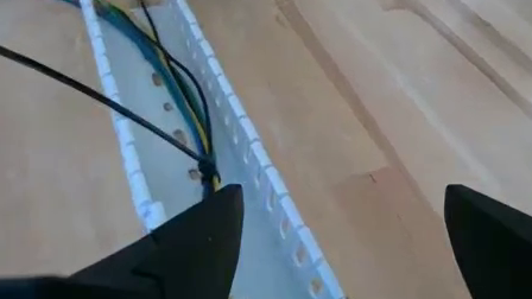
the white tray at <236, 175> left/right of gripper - Left
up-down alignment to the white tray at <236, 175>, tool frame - Down 0.031 meters
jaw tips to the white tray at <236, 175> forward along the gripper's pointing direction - 0.083 meters
